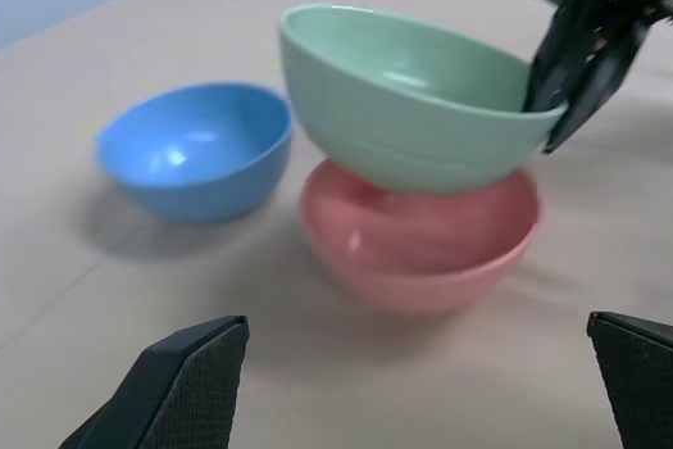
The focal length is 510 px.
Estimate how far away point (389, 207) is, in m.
0.318
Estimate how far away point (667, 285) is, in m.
0.293
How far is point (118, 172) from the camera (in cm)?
34.1
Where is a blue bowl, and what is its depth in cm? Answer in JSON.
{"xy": [198, 153], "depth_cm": 39.5}
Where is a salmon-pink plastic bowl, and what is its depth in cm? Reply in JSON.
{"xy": [417, 253], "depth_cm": 30.4}
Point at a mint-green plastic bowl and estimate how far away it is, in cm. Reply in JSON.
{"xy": [408, 101], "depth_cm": 19.8}
